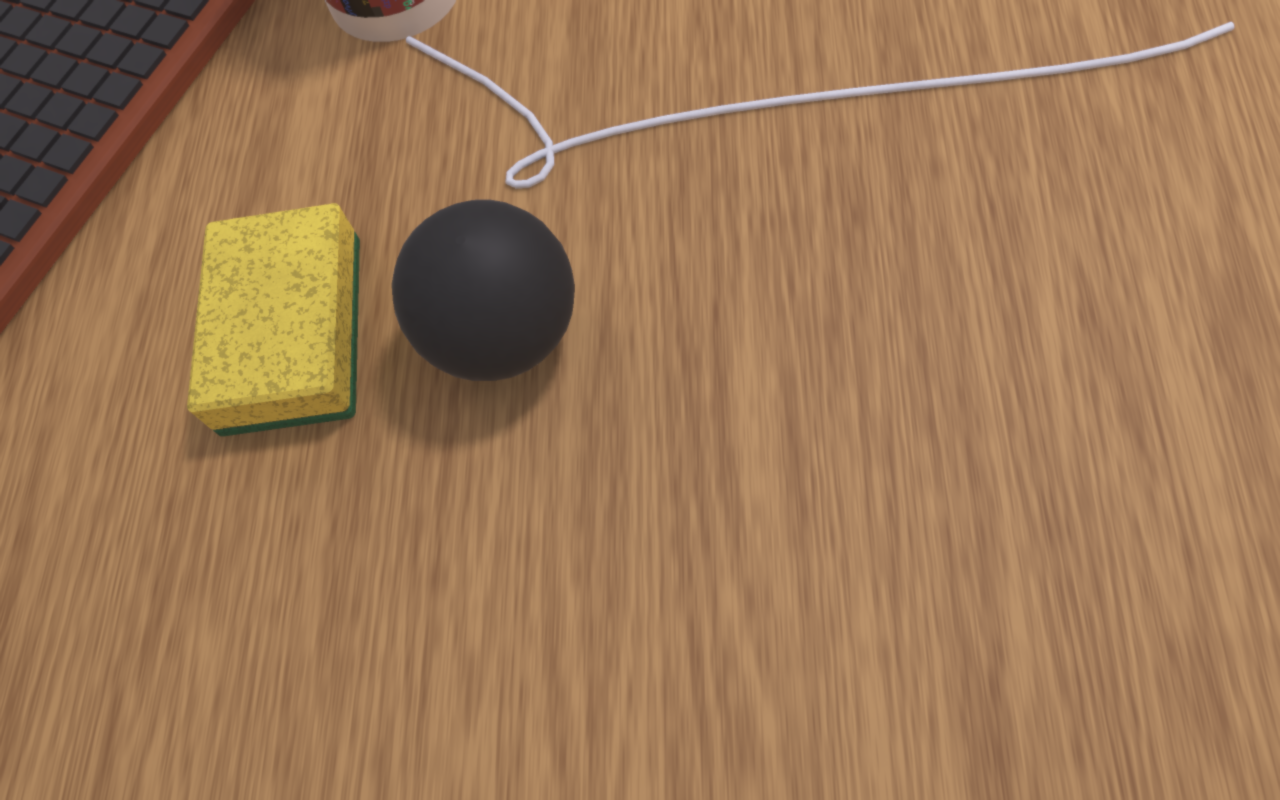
Along the camera's viewing axis, the ball at [483, 290] is 14 in out.
The spot at pixel [272, 365] lies at roughly 15 in from the camera.
The depth of the spot at pixel [395, 36] minus the depth of the spot at pixel [257, 454] comes out to 3 in.
The nearer to the camera, of the spot at pixel [436, 58] and the spot at pixel [273, 316], is the spot at pixel [273, 316].
The real-world distance between the sponge at [276, 322] and the ball at [483, 290] is approximately 4 in.
